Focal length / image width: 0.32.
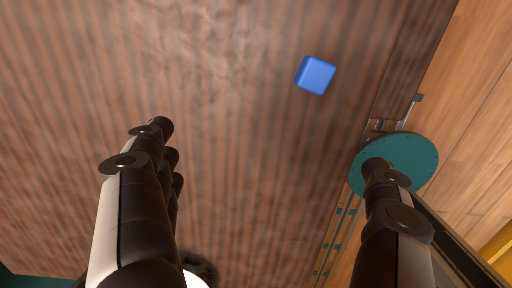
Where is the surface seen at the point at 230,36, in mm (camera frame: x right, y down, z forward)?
(-35, -149, 253)

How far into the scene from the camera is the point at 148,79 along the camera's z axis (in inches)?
11.24

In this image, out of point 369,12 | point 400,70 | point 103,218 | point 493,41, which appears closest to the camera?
point 103,218

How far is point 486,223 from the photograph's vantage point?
1426 millimetres

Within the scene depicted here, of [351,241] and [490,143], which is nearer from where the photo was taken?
[490,143]

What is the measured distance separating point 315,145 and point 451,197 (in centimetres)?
169.7

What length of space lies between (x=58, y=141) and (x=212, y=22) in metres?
0.37

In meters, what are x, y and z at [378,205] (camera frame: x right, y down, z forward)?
(0.056, 0.028, 0.084)

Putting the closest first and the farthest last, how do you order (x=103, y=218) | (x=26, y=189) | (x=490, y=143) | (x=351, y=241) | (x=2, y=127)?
1. (x=103, y=218)
2. (x=2, y=127)
3. (x=26, y=189)
4. (x=490, y=143)
5. (x=351, y=241)

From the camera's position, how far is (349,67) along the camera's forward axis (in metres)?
0.26

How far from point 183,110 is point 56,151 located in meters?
0.28

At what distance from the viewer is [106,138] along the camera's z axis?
1.111ft

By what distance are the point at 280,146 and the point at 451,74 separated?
4.015 ft

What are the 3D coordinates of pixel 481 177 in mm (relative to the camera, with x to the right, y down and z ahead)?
(1524, 226, 1237)

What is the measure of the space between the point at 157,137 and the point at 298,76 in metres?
0.20

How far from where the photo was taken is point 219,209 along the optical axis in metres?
0.41

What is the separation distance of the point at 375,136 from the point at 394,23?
33.21 inches

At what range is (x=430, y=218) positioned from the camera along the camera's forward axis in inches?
30.26

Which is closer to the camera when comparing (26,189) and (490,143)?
(26,189)

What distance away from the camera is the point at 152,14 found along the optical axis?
246 mm

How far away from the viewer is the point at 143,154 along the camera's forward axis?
0.08 metres

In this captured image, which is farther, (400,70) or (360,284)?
(400,70)

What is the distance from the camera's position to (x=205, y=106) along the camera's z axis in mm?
301
